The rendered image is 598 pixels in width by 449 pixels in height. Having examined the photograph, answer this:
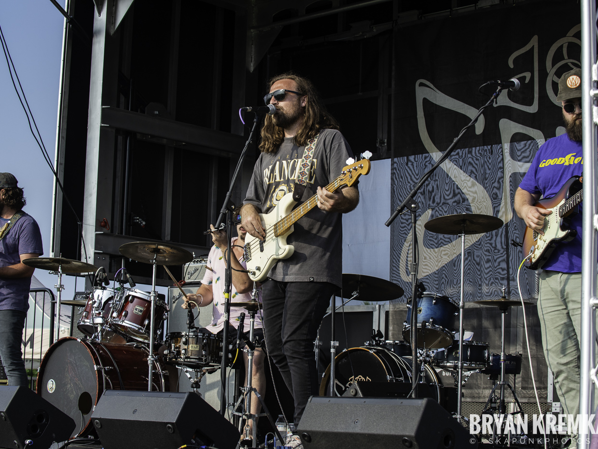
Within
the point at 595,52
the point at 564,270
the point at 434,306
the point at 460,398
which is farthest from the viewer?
the point at 434,306

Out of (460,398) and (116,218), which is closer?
(460,398)

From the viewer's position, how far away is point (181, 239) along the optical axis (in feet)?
24.6

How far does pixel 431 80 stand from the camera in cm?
704

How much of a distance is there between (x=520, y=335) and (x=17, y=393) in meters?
4.55

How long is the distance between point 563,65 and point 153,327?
15.5ft

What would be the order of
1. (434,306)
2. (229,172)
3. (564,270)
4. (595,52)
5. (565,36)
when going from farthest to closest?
(229,172)
(565,36)
(434,306)
(564,270)
(595,52)

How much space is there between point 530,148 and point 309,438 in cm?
499

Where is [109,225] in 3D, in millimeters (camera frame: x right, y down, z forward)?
(-2013, 8, 6762)

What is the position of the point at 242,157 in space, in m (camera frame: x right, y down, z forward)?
(-0.31, -0.36, 3.44)

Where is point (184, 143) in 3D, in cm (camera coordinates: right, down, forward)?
(-133, -94, 742)

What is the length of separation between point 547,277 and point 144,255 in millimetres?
3222

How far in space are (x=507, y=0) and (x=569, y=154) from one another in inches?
174

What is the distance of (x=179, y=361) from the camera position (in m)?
4.75

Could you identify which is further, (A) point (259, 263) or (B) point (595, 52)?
(A) point (259, 263)

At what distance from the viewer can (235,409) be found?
14.6 ft

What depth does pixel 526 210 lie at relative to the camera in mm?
3038

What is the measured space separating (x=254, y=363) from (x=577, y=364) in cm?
244

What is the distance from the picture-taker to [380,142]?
744 centimetres

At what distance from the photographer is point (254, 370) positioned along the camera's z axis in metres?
4.68

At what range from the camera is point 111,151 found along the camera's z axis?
6.89 meters

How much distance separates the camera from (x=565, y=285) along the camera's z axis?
281 cm

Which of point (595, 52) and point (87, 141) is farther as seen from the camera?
point (87, 141)
